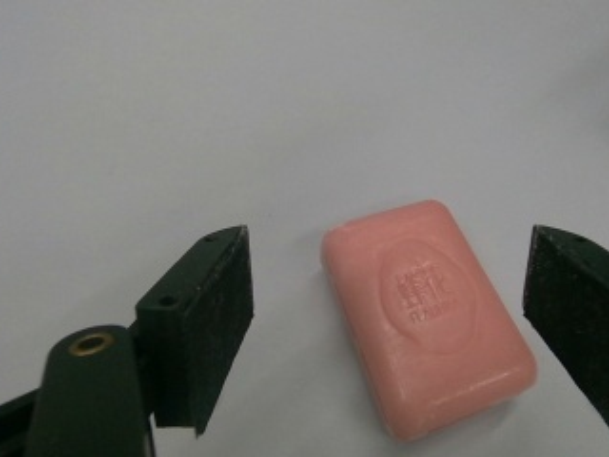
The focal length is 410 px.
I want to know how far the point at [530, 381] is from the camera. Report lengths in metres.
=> The point at [530, 381] appears at a camera distance of 0.125 metres.
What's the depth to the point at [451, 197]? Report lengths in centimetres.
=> In this image, the depth of the point at [451, 197] is roughly 19.3 centimetres.
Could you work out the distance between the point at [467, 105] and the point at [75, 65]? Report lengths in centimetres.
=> The segment joining the point at [467, 105] and the point at [75, 65] has a length of 22.7 centimetres.
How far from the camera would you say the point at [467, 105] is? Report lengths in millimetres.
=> The point at [467, 105] is at a depth of 226 millimetres.
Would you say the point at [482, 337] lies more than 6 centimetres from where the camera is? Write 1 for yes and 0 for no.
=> 1
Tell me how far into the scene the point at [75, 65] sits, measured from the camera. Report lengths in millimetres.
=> The point at [75, 65] lies at roughly 252 millimetres from the camera.
